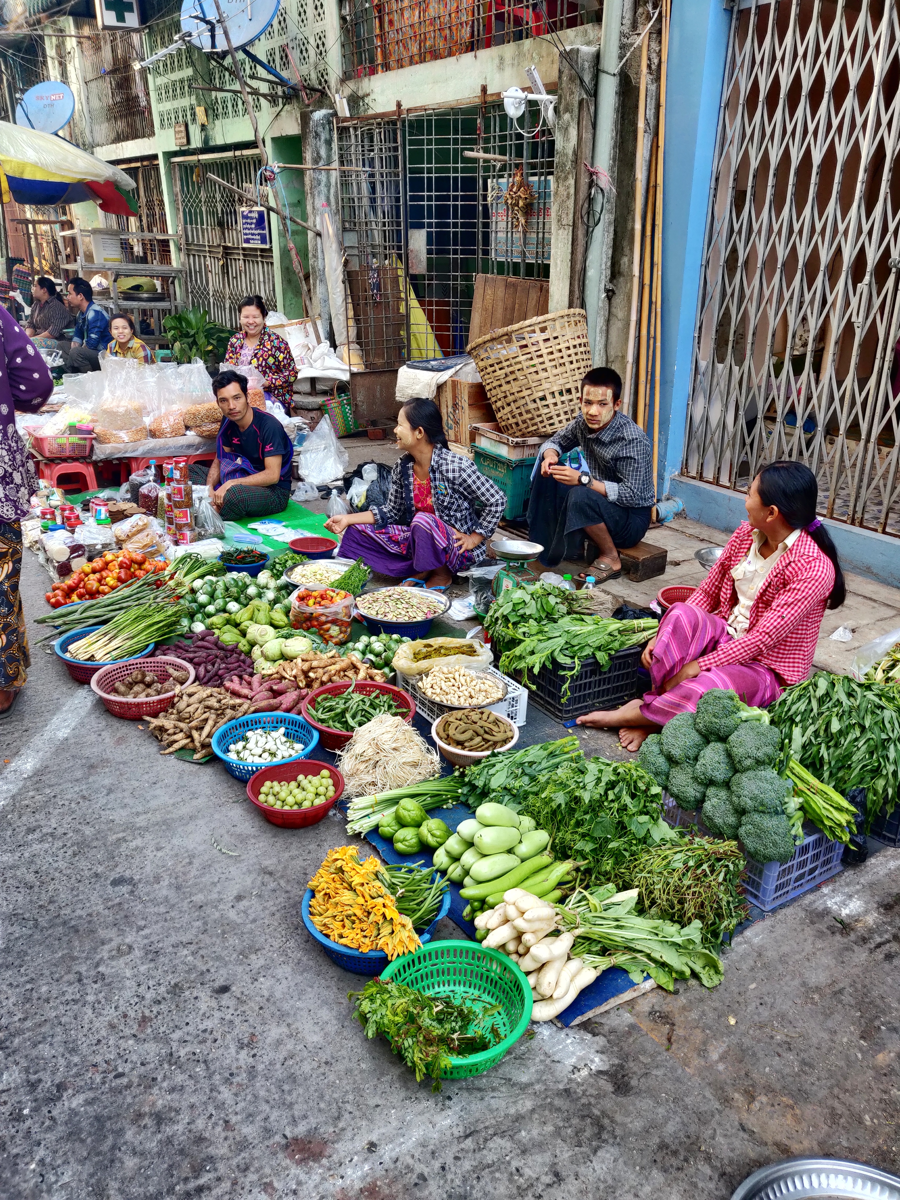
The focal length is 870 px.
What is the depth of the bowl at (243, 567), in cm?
405.4
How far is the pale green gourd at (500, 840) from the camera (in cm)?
206.0
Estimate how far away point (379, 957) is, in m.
1.90
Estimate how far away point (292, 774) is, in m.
2.37
